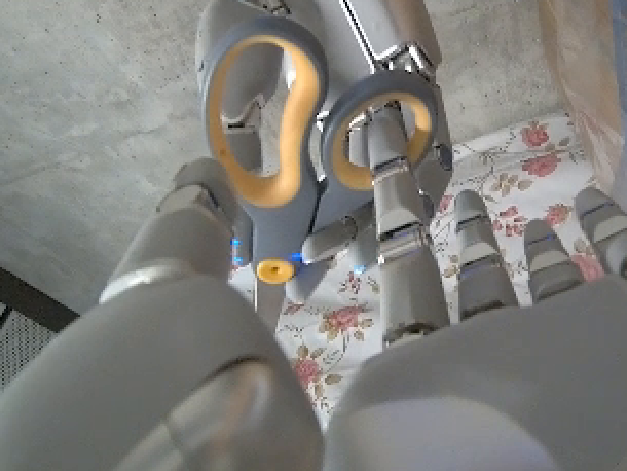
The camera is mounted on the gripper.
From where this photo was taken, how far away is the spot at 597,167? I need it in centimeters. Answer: Around 62.9 centimeters
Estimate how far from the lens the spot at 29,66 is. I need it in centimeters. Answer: Around 102.1 centimeters
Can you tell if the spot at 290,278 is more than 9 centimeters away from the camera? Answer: Yes
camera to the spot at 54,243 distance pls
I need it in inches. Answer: Around 56.7 inches
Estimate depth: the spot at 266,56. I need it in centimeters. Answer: Around 23.2 centimeters
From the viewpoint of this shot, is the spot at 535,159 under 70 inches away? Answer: Yes
